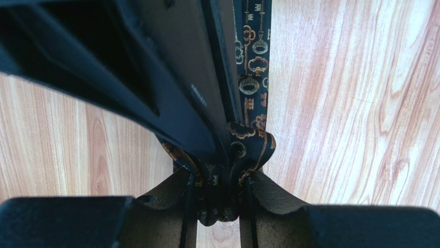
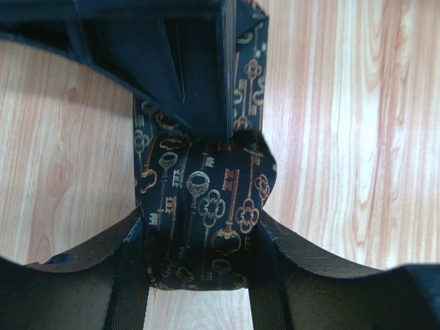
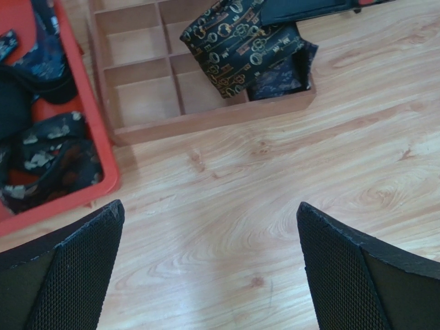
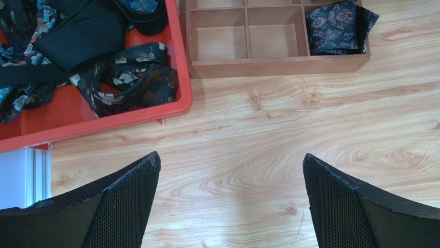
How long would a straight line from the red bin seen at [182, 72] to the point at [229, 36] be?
136 millimeters.
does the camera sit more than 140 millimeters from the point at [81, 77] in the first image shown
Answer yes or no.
No.
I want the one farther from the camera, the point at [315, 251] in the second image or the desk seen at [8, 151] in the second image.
The desk seen at [8, 151] in the second image.
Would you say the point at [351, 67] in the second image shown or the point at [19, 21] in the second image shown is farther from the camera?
The point at [351, 67] in the second image shown.
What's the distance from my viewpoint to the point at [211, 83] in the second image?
136 millimeters.
